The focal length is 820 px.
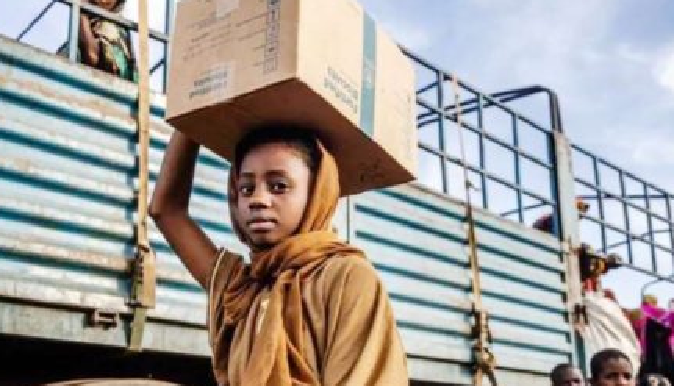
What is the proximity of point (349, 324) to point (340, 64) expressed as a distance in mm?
428

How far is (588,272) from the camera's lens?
202 inches

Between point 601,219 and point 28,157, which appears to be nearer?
point 28,157

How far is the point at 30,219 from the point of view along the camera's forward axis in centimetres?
249

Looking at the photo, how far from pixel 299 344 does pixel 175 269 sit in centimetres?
178

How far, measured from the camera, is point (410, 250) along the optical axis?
12.5ft

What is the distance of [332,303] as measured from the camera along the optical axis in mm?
1142

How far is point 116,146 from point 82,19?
0.53 m

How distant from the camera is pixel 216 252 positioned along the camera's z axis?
1.44 m

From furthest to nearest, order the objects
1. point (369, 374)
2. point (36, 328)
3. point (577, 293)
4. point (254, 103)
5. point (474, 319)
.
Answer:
point (577, 293)
point (474, 319)
point (36, 328)
point (254, 103)
point (369, 374)

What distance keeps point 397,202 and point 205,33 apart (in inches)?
98.8

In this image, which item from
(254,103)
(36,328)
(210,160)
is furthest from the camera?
(210,160)

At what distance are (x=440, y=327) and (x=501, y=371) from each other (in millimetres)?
531

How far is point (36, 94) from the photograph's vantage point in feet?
8.57

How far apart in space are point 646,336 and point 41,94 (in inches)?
173

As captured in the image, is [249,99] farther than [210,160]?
No

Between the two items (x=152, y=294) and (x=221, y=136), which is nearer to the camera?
(x=221, y=136)

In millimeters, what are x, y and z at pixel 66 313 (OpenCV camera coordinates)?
(-841, 374, 2477)

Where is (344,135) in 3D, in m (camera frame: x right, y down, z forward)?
(0.01, -0.10, 1.37)

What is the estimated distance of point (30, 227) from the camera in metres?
2.48

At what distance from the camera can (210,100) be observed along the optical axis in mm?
1284

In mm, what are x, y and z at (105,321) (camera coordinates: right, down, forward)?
(-733, 406, 2531)

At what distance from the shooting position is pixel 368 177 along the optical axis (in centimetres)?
152
